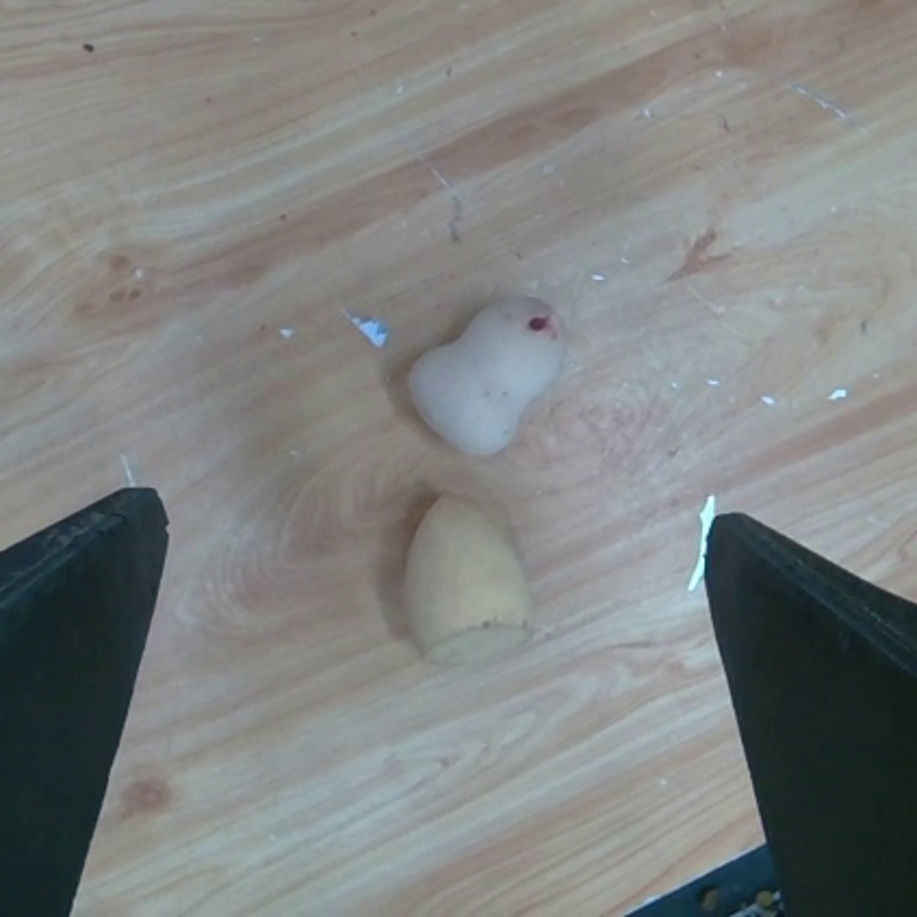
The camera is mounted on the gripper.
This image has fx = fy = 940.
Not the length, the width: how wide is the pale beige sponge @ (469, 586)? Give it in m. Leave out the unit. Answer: 0.036
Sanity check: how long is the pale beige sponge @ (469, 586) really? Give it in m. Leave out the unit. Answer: 0.053
